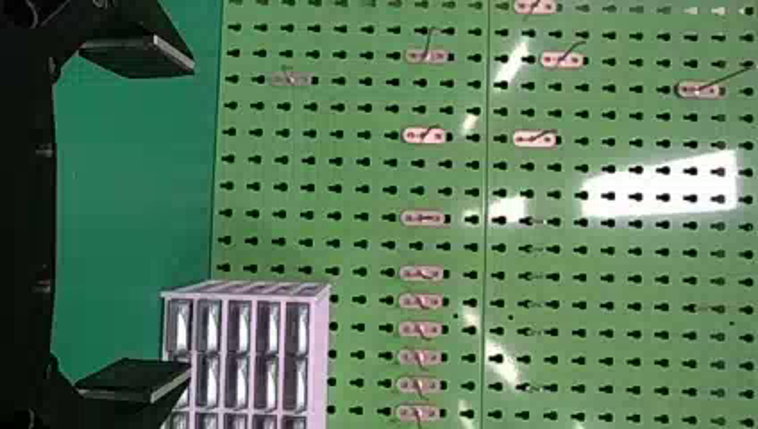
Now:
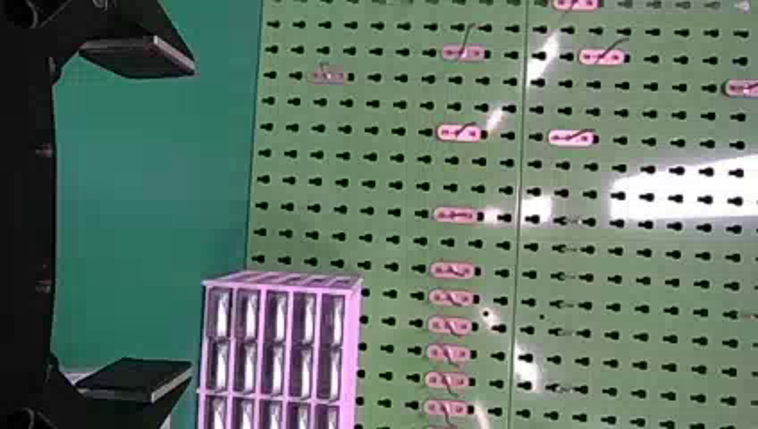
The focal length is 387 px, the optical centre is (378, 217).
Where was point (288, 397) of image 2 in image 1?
[253, 410]
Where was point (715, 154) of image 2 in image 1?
[671, 153]
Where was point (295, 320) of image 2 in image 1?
[259, 330]
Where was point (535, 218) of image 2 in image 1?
[501, 219]
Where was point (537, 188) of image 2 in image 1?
[502, 189]
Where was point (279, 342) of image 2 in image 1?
[243, 353]
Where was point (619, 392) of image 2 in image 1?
[587, 388]
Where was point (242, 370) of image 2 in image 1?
[204, 384]
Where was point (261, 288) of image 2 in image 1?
[223, 298]
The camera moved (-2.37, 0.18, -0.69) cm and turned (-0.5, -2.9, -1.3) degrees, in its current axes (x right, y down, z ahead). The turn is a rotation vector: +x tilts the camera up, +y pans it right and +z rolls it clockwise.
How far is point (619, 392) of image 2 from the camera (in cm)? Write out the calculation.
In image 1: (587, 388)
Lens distortion: small
With the camera's turn undone = (587, 388) rotated by (0.5, 2.9, 1.3) degrees = (608, 394)
Disparity in x = 608 − 619 = -11 px
Pixels from centre = 608 − 378 = 230 px
Depth = (focal length × move right − pixels from centre × move ahead) / disparity = (387 × (-2.37) − 230 × (-0.69)) / (-11) = (-917.19 − (-158.7)) / (-11) = -758.49 / (-11) = 69.0 cm
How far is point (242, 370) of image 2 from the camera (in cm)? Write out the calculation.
In image 1: (204, 384)
Lens distortion: small
With the camera's turn undone = (204, 384) rotated by (0.5, 2.9, 1.3) degrees = (224, 373)
Disparity in x = 224 − 242 = -18 px
Pixels from centre = 224 − 378 = -154 px
Depth = (focal length × move right − pixels from centre × move ahead) / disparity = (387 × (-2.37) − (-154) × (-0.69)) / (-18) = (-917.19 − 106.26) / (-18) = -1023.45 / (-18) = 56.9 cm
